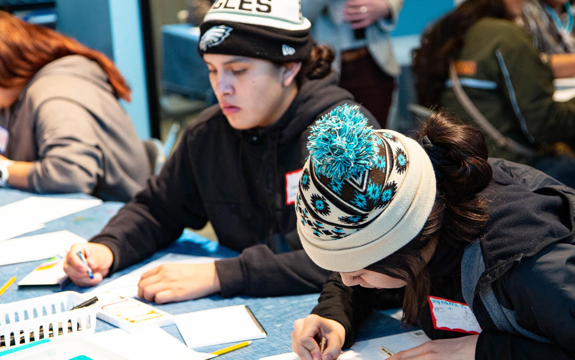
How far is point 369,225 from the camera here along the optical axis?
964mm

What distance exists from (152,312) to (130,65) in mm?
3102

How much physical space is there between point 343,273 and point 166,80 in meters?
3.63

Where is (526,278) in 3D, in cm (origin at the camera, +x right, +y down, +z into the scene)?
(38, 16, 100)

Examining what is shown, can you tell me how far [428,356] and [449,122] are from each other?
41 cm

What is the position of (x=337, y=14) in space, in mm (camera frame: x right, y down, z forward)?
(234, -774, 2993)

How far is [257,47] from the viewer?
1.56 m

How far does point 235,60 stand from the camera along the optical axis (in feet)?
5.18

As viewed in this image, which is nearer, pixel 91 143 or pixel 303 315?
pixel 303 315

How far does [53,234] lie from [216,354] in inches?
34.5

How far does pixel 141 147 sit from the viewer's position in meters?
2.58

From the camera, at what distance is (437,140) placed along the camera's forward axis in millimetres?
1075

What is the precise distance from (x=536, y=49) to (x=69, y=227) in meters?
2.20

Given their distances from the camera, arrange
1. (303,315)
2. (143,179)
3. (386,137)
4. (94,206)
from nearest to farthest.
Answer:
(386,137)
(303,315)
(94,206)
(143,179)

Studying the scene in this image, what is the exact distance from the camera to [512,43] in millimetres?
2656

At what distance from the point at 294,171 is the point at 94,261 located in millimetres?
538

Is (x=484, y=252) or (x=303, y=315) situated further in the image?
(x=303, y=315)

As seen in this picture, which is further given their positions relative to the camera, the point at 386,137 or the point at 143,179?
the point at 143,179

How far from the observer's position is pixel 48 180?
2.22 metres

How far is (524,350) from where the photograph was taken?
1038 millimetres

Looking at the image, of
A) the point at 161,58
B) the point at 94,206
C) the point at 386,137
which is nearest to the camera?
the point at 386,137

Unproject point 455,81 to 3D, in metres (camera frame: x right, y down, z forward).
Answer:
(0.75, -0.43, 2.82)

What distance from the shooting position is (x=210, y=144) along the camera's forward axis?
5.88 feet
